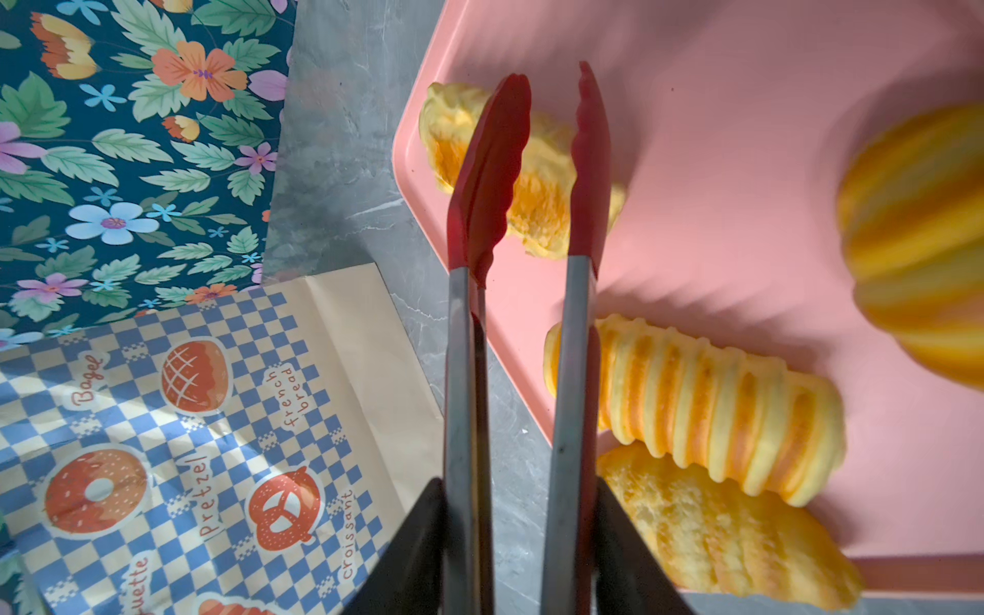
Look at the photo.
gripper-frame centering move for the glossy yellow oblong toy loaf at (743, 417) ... 9.9 cm right; 2.2 cm down
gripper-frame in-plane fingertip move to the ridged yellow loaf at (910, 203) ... 11.8 cm right; 6.5 cm up
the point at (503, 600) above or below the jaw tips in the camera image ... Below
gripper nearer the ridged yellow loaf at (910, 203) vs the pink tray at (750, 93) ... The ridged yellow loaf
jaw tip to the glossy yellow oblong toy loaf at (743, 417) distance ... 11.2 cm
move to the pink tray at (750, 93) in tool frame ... 10.3 cm right; 9.4 cm up; 10.7 cm forward
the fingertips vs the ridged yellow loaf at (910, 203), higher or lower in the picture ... Lower
